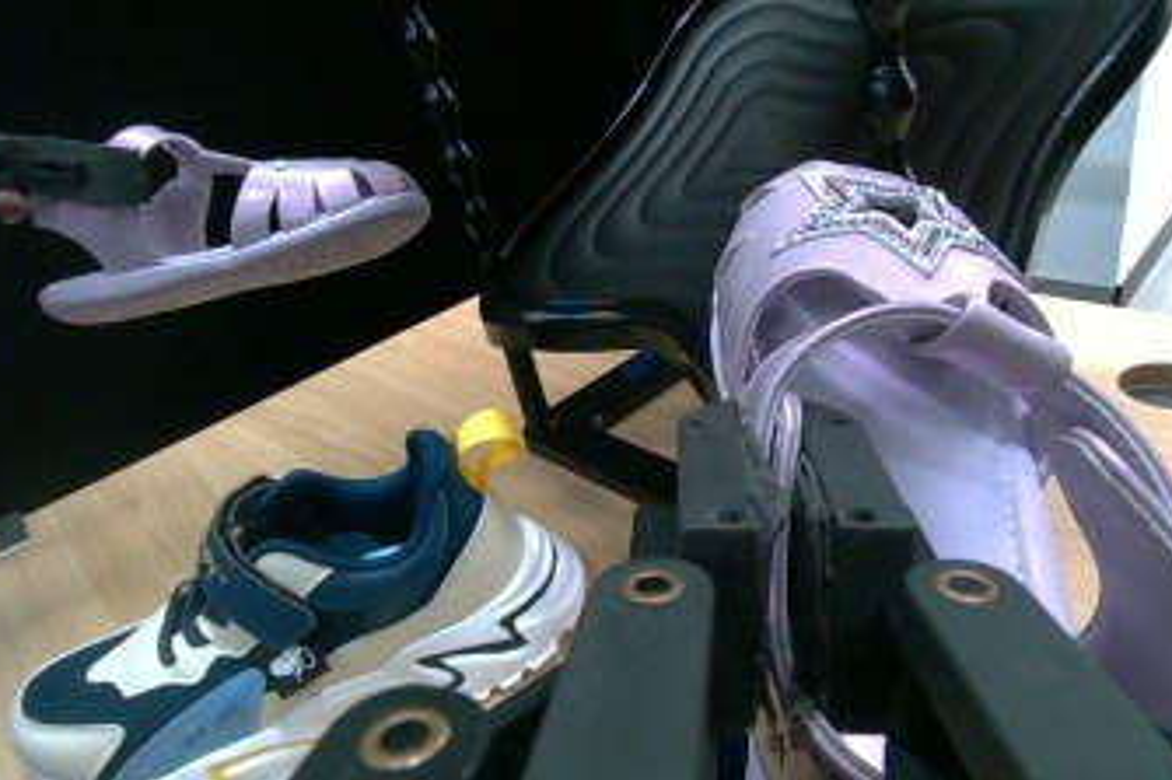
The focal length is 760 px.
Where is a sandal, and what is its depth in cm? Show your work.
Pixel: (327, 215)
Opposite edges: (69, 237), (390, 164)
Span in pixels = sqrt((390 - 69)^2 + (237 - 164)^2) = 329 px
Real span: about 14.7 cm
Depth = focal length * real span / span in pixels = 760 * 14.7 / 329 = 34.0 cm
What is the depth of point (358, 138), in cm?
121.5
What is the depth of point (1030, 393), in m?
0.13
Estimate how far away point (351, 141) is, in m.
1.21
